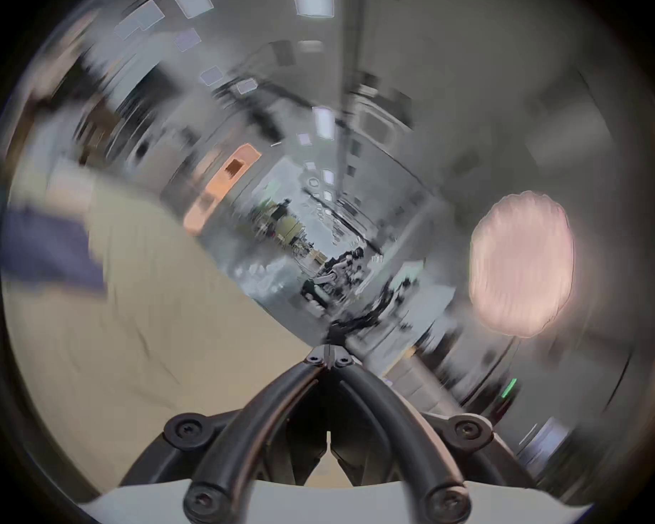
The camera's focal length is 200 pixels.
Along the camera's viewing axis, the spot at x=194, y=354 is 0.5 meters out.
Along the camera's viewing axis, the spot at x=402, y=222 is 7.5 meters out.
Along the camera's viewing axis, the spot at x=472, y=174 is 4.2 meters out.
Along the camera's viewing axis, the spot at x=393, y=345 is 3.0 meters out.
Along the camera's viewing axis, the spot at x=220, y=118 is 5.8 meters out.
